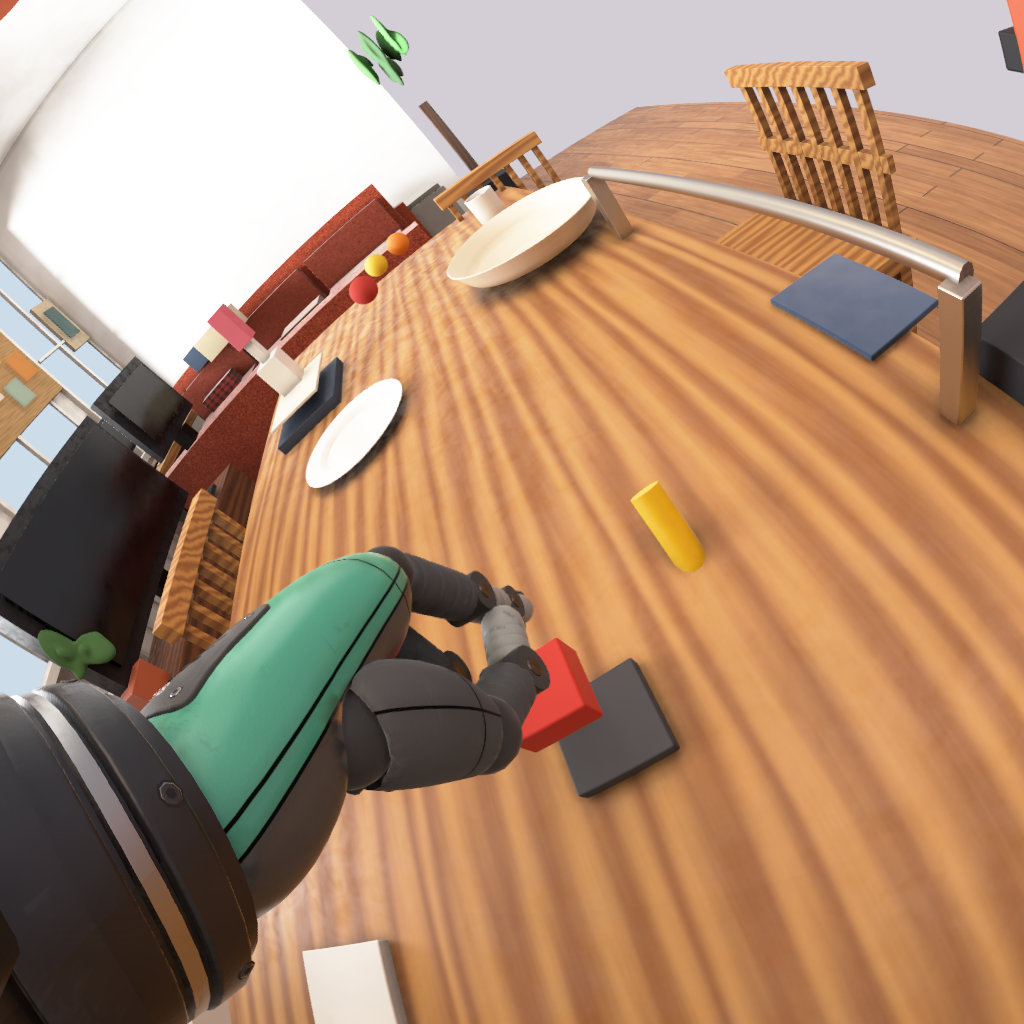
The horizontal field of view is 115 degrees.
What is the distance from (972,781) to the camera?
187 mm

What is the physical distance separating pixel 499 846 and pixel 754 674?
238 mm

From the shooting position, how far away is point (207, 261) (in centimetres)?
384.9

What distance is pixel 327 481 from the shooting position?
2.837 feet

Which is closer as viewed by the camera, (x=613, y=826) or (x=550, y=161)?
(x=613, y=826)

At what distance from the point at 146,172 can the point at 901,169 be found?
18.364 feet

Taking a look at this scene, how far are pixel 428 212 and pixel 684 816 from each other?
394.8 centimetres

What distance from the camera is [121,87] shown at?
8.042 feet

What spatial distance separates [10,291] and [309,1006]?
597.1 cm

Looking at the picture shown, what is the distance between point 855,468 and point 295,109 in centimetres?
504.0

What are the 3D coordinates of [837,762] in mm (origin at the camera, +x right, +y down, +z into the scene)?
(206, 159, 251)

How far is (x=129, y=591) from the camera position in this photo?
65.40 inches

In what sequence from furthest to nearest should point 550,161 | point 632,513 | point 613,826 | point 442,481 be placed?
1. point 550,161
2. point 442,481
3. point 632,513
4. point 613,826

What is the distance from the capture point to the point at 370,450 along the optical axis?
86.8 cm

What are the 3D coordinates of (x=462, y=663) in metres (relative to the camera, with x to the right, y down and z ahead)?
(-0.018, 0.055, 0.178)

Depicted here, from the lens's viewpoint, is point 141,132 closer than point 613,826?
No

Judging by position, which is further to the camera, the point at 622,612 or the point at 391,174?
the point at 391,174

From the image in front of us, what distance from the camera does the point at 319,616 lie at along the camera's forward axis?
99 millimetres

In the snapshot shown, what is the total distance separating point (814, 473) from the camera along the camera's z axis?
0.372m

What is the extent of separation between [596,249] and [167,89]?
4934mm

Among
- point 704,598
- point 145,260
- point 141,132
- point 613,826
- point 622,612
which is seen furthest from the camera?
point 145,260

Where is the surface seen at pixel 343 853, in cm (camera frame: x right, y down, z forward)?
(-17.1, 34.7, 42.0)

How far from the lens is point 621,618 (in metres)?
0.410
